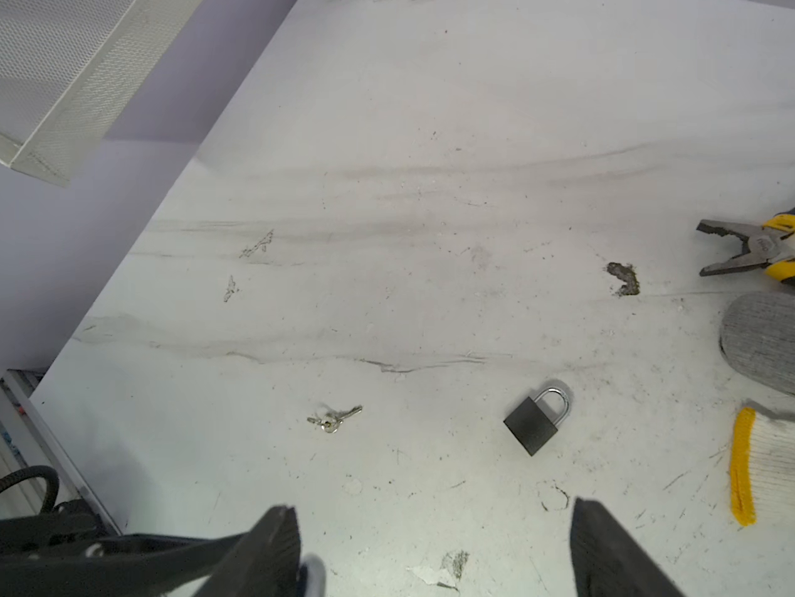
If the gripper's fingertips can travel only 5 in, is the dark grey padlock at (x=537, y=419) out of reach? Write 1 for yes and 0 for no.
=> 1
Moving right, would the gripper be retreating from the small key at (x=335, y=419)? Write 1 for yes and 0 for no.
=> 1
